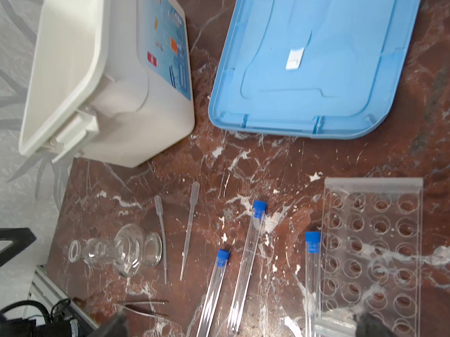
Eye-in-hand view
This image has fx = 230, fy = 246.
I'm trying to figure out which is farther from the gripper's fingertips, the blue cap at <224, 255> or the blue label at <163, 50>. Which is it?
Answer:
the blue label
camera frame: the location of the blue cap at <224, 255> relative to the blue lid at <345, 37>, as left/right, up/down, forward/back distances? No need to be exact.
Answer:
left by 14 cm, then down by 25 cm, then forward by 4 cm
